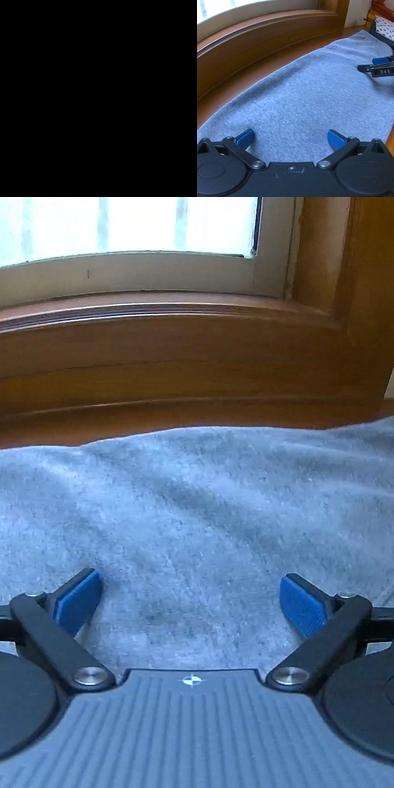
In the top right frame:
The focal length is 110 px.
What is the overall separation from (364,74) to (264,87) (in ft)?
0.741

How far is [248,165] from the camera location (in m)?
0.056

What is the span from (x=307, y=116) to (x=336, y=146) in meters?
0.065

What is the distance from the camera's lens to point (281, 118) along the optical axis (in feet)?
0.537

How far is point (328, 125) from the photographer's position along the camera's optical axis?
15.6 centimetres

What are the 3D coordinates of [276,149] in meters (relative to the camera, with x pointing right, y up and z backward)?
(-0.024, -0.066, -0.136)

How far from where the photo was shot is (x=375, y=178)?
38 mm

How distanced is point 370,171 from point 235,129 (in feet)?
0.556

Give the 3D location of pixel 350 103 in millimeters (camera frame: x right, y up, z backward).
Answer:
(95, -7, -179)

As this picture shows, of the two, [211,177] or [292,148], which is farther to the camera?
[292,148]

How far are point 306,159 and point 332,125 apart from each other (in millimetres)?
62

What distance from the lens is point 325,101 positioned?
0.182 m

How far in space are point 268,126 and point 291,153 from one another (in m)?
0.051

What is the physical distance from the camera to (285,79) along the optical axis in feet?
0.710

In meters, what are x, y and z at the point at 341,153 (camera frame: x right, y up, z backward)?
(0.034, -0.039, -0.071)

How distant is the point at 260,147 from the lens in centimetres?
13.7

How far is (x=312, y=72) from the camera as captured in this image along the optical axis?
0.228m

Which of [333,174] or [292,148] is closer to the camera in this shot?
[333,174]

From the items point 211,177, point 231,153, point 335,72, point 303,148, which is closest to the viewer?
point 211,177

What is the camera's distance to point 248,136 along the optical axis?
0.402ft

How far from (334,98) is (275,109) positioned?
10.0 cm

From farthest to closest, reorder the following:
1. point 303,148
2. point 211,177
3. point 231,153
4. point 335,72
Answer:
point 335,72 > point 303,148 > point 231,153 > point 211,177

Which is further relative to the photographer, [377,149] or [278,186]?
[377,149]
